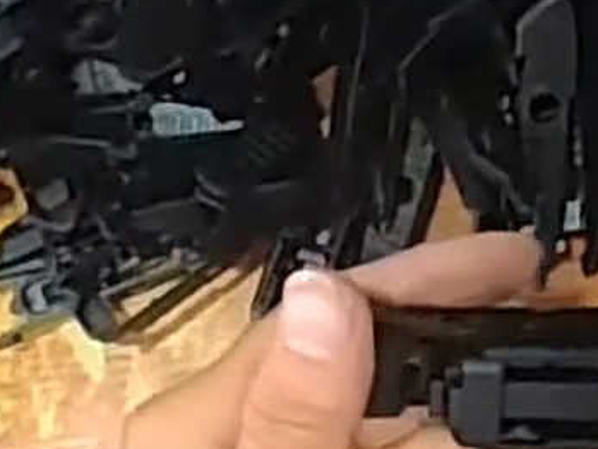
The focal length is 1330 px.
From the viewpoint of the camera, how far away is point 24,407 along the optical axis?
36.0 cm

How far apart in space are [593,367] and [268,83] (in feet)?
0.466

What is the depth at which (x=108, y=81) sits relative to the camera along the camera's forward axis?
0.355 m

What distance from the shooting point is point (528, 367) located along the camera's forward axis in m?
0.231

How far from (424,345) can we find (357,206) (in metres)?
0.106

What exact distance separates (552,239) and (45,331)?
13.8 centimetres

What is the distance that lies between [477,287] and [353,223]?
0.304ft

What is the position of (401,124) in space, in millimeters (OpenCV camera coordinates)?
(26, -26, 343)

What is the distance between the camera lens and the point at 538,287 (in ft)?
1.173

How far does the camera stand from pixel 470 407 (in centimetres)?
23.3

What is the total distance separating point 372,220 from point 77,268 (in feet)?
0.251

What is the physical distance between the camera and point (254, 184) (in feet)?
1.059

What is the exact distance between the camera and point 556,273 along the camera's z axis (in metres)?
0.357

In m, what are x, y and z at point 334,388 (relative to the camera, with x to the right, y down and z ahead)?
(0.006, 0.028, 0.224)

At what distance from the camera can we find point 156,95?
0.346 m

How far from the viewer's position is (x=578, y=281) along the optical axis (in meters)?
0.357

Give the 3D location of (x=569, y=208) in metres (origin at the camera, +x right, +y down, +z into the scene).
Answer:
(0.069, -0.004, 0.340)
